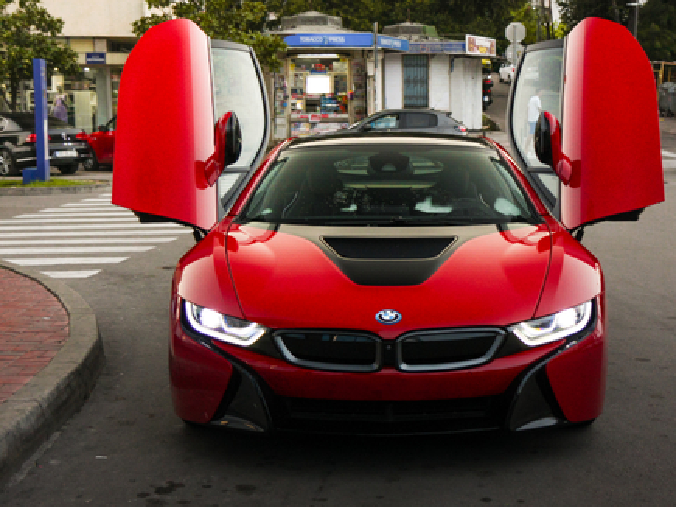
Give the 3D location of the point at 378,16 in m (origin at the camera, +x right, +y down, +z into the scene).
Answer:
(2.05, -11.98, 53.13)

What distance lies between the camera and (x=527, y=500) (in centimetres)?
395

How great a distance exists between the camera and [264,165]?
590 cm

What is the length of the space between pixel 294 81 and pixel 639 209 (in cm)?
3032

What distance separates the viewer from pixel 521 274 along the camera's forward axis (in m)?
4.49

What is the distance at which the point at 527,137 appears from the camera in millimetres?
7796

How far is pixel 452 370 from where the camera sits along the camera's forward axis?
412 cm

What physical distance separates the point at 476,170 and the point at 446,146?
0.94 feet

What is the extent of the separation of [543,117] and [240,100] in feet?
8.74

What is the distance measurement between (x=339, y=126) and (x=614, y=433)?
31.2 m

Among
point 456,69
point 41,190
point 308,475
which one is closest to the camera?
point 308,475

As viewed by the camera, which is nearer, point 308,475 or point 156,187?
point 308,475

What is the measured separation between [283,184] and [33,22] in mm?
30295

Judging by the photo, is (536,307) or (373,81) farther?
(373,81)

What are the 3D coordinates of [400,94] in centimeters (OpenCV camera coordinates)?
(247, -632, 4167)

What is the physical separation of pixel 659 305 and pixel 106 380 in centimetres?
436

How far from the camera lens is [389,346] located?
4.13 meters

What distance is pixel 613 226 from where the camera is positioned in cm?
1400

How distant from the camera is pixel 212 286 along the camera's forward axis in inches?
179

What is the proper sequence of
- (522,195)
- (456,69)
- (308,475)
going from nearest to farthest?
(308,475) < (522,195) < (456,69)

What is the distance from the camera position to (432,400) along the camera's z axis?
13.6 feet

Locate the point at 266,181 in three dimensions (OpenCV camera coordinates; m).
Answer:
(-0.39, -0.39, 5.74)
